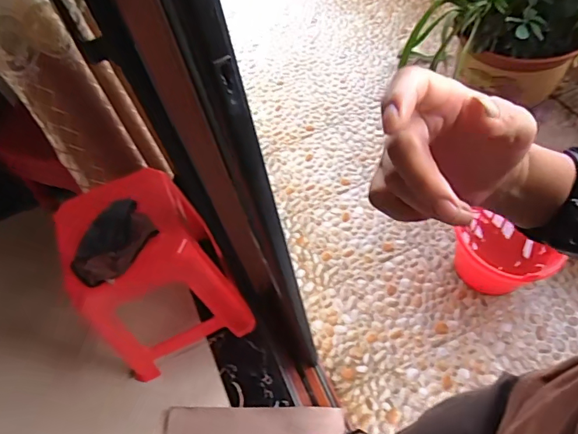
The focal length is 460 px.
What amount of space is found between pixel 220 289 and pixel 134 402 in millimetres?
438

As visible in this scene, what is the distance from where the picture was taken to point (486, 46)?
1.541m

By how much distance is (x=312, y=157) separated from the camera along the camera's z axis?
1.759m

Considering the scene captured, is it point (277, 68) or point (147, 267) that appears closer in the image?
point (147, 267)

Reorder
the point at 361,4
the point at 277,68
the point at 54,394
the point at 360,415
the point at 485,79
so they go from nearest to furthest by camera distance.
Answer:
the point at 360,415 < the point at 54,394 < the point at 485,79 < the point at 277,68 < the point at 361,4

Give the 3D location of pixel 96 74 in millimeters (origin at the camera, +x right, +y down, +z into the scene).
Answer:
(-475, -351, 1135)

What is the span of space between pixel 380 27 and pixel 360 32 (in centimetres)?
10.3

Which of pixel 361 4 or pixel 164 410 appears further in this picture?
pixel 361 4

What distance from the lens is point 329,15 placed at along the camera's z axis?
228.0 centimetres

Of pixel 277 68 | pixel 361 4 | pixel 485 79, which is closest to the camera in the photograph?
pixel 485 79

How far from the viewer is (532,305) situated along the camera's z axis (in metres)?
1.342

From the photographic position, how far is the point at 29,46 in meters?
1.037

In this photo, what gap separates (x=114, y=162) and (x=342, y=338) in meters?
0.849

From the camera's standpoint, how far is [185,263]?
42.14 inches

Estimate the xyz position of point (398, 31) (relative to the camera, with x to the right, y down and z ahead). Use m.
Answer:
(0.508, -0.863, 2.141)

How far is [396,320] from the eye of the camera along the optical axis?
4.513 ft

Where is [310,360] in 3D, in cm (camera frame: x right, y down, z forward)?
(6.1, 41.0, 131.5)

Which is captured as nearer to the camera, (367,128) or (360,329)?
(360,329)

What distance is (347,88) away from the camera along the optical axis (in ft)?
6.401

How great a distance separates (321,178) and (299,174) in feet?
0.288

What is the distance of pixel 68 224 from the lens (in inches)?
42.84

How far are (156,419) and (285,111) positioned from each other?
1257 mm

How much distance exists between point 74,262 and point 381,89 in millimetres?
1376
